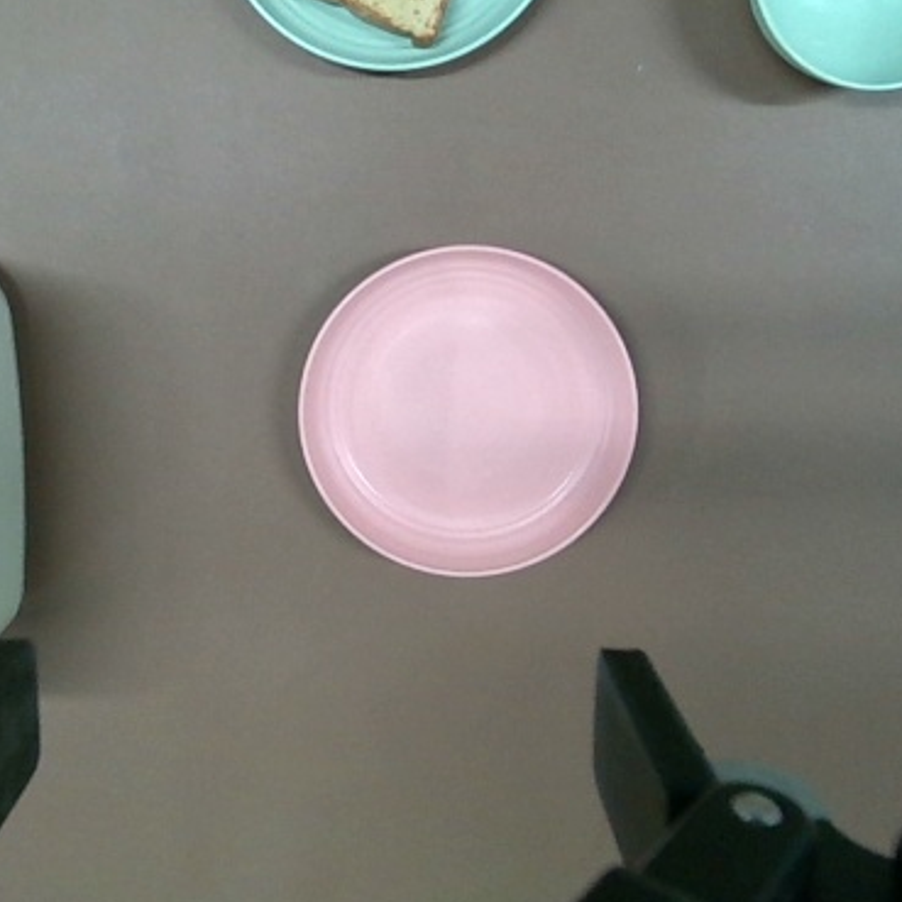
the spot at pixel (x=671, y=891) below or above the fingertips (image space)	below
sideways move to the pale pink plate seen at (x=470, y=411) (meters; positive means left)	-0.065
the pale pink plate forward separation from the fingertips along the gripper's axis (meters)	0.413
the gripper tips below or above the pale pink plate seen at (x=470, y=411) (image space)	below
